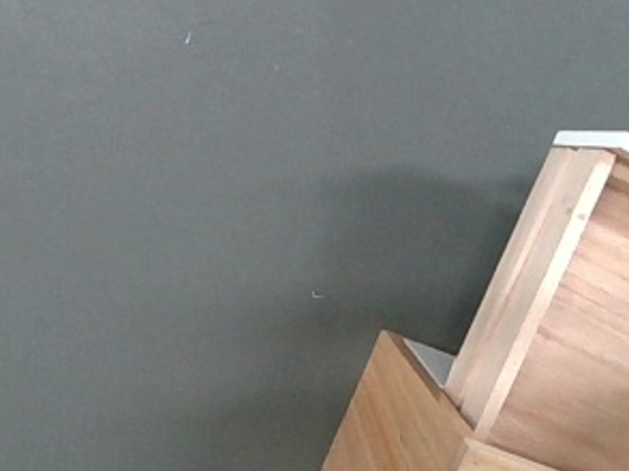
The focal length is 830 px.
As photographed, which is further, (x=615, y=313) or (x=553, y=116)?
(x=553, y=116)

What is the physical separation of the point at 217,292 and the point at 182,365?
6.1 centimetres

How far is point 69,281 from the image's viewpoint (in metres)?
0.59

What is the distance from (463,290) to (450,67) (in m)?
0.16

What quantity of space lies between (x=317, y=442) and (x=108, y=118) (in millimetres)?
288

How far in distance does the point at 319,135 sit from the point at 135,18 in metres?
0.15

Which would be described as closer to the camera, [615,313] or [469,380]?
[469,380]

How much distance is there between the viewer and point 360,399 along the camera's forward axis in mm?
615

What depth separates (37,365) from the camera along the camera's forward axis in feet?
1.96

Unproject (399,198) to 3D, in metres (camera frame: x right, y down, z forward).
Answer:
(0.060, -0.027, 0.611)

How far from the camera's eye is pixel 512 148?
2.018 ft

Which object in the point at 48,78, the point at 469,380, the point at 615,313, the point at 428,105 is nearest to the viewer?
the point at 469,380

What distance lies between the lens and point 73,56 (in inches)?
22.21

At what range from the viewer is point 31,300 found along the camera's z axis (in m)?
0.59

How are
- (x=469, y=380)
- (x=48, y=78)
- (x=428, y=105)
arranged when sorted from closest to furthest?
(x=469, y=380) < (x=48, y=78) < (x=428, y=105)

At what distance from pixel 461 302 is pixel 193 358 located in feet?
0.67

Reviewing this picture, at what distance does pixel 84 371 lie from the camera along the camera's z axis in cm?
60.4

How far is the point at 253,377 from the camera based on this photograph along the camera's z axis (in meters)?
0.62

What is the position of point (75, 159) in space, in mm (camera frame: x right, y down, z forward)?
(-170, -54, 576)

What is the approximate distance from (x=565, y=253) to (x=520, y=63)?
20.1 cm

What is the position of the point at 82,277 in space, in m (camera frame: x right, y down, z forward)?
(-0.170, 0.031, 0.591)

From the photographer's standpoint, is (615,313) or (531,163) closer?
(615,313)

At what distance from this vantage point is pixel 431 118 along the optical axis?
0.60 metres
